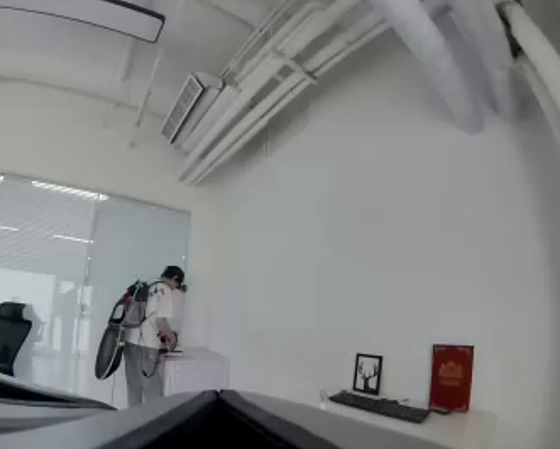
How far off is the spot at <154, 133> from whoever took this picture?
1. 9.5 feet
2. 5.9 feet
1

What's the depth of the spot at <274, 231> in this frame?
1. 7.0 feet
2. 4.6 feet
1

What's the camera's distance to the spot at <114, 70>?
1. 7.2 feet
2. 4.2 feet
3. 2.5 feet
1

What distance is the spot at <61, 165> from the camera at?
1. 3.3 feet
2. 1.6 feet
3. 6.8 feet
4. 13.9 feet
3

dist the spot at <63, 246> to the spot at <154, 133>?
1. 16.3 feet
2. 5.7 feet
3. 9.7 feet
2

